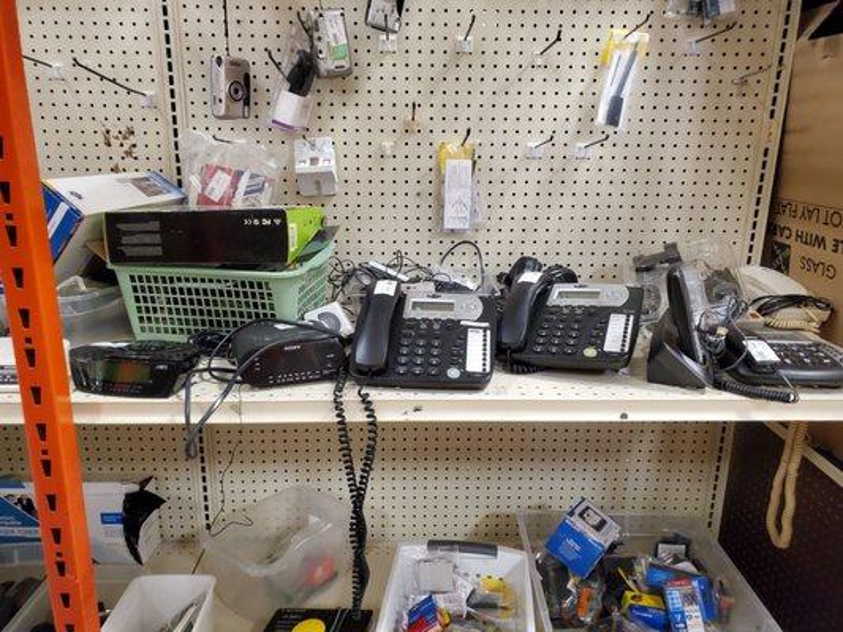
Operator: Camera-to-blue cardboard box at pixel <90, 207> range?
A) 249 cm
B) 543 cm
C) 114 cm
D) 52 cm
Robot: C
Operator: Seen from the camera, which is farther off, the green plastic basket or the point at <606, 252>?
A) the green plastic basket
B) the point at <606, 252>
Robot: B
Operator: distance camera the point at <182, 127>
A) 71 cm
B) 136 cm
Robot: B
Operator: What is the depth value of the point at <351, 125>?
A) 136 cm
B) 271 cm
Robot: A
Operator: How far off is the point at <494, 78> from whoever took this picture?
A) 72 cm
B) 134 cm
C) 38 cm
Robot: B
Operator: How far apart are the blue cardboard box at pixel <90, 207> and the green plastic basket at pixel <217, 296> in real space, point to point?
A) 53 cm
B) 255 cm
C) 117 cm
D) 24 cm
Robot: D
